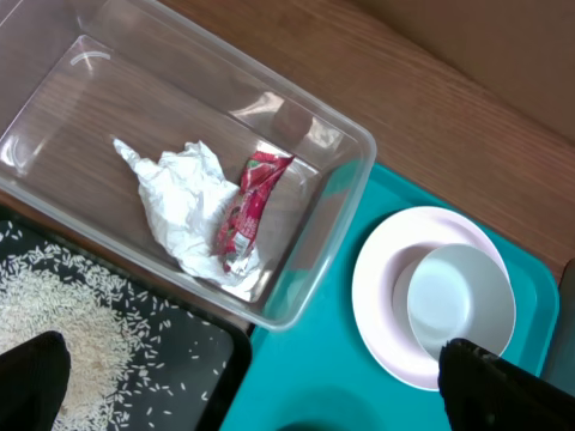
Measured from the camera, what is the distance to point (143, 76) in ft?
1.28

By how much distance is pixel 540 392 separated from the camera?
70mm

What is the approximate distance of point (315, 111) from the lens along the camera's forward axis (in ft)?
1.09

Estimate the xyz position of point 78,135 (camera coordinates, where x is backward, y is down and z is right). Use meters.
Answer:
(-0.362, -0.077, -0.203)

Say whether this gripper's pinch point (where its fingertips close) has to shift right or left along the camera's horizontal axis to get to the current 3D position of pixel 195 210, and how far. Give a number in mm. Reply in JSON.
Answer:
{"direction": "left", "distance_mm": 74}

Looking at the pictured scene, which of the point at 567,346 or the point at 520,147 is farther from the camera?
the point at 520,147

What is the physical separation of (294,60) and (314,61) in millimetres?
25

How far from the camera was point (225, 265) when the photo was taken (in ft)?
1.16

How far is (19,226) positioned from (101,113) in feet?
0.43

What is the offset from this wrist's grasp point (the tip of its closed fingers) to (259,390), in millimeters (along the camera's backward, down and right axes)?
(-275, 134, -19)

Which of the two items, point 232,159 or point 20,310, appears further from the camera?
point 232,159

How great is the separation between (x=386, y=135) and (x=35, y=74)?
14.59 inches

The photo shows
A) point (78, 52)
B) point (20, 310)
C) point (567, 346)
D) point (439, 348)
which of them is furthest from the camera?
point (567, 346)

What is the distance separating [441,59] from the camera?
19.73 inches

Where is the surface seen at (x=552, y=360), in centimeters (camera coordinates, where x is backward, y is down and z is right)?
(-45.4, 16.3, 29.5)

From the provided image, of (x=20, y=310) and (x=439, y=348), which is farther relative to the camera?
(x=439, y=348)

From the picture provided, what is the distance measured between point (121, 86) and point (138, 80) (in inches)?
0.71

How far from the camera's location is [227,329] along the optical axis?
14.55 inches

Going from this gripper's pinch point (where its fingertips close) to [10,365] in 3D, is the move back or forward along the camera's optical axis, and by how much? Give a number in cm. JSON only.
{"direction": "back", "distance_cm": 2.5}

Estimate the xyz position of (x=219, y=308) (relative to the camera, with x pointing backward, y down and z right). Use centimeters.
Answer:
(-37.1, 8.9, -6.6)

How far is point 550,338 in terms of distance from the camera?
465 mm

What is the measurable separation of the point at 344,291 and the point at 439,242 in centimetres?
12.5

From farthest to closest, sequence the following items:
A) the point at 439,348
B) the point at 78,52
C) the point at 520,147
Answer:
1. the point at 520,147
2. the point at 439,348
3. the point at 78,52

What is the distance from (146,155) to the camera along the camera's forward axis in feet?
1.24

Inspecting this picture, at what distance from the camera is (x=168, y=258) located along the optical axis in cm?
36.5

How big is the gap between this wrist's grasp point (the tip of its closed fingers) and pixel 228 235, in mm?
262

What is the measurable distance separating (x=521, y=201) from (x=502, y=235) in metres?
0.06
